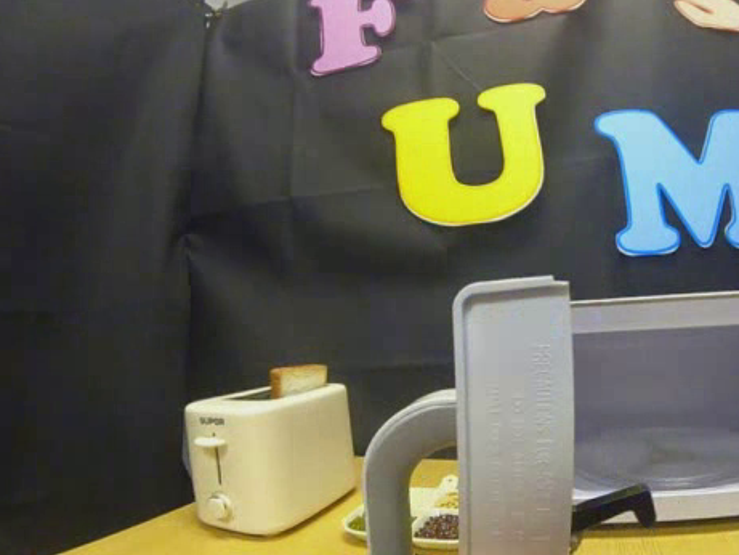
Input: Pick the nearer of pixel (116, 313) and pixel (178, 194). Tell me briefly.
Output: The nearer one is pixel (116, 313).
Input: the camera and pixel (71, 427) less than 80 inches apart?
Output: yes
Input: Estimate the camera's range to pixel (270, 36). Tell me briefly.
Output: Depth: 47.8 inches.
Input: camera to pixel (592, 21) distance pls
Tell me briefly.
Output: Maybe 35.7 inches.
